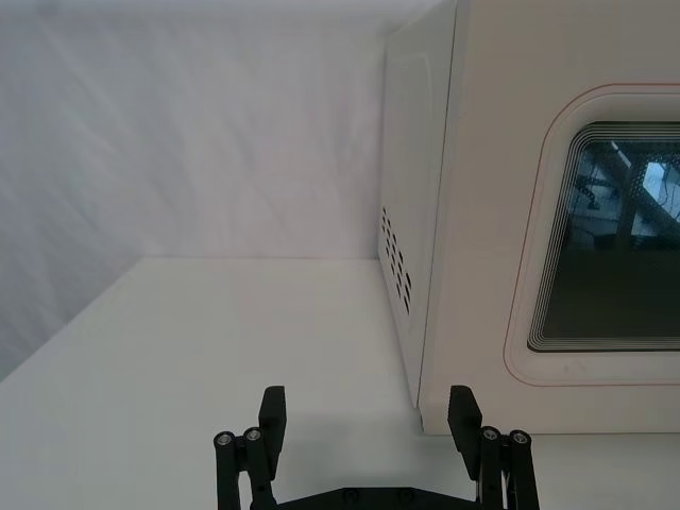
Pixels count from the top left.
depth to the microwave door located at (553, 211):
20.3 cm
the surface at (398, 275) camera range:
34.7 cm
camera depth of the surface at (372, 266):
50.2 cm
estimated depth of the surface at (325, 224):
50.2 cm
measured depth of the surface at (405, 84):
31.3 cm
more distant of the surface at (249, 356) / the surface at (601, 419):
the surface at (249, 356)
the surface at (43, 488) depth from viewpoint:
23.9 cm
